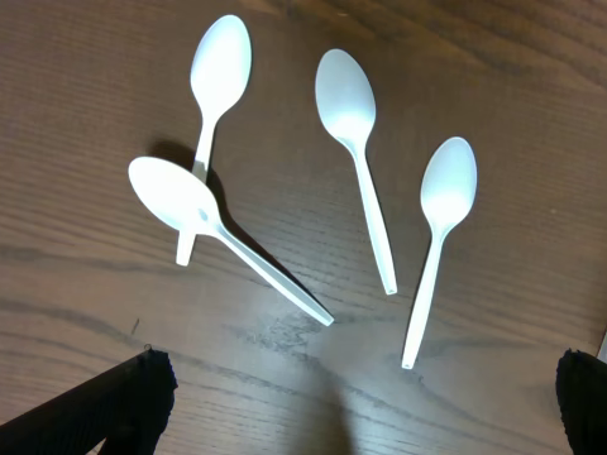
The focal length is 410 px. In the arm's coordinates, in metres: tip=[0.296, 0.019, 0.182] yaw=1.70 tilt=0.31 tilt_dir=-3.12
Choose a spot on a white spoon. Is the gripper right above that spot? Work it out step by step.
White spoon: pixel (345, 99)
Going straight down, the gripper lands at: (350, 235)
Error right in the picture: about -0.003 m
Error up in the picture: about 0.090 m
Picture right, in the arm's axes = (cos(yaw), sin(yaw)) = (cos(1.70), sin(1.70)) = (-0.129, 0.992)
Picture up, in the arm's axes = (-sin(yaw), cos(yaw)) = (-0.992, -0.129)
Move = error right * picture right + error up * picture up = -0.003 * (-0.129, 0.992) + 0.090 * (-0.992, -0.129) = (-0.089, -0.015) m
Goal = tip + move = (0.296, 0.019) + (-0.089, -0.015) = (0.207, 0.004) m
Distance to move = sqrt((-0.089)^2 + (-0.015)^2) = 0.090 m
Lined up (within 0.02 m)? 0.090 >= 0.02, so no
